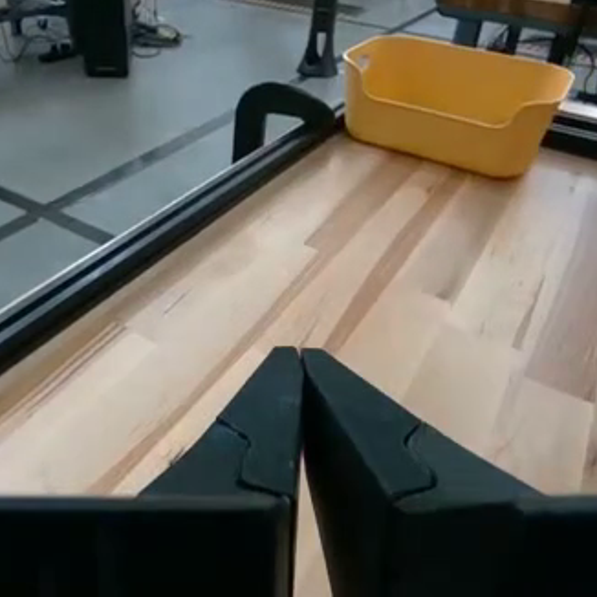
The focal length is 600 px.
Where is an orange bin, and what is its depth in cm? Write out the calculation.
Location: (458, 129)
Edges: (346, 83), (548, 126)
Size in the image = √((548 - 346)² + (126 - 83)²) = 207 px
Actual size ≈ 18.7 cm
Depth = focal length · actual size / size in the image = 600 · 18.7 / 207 = 54.2 cm
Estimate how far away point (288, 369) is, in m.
0.09
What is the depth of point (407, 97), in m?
0.68
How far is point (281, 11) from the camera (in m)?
5.05
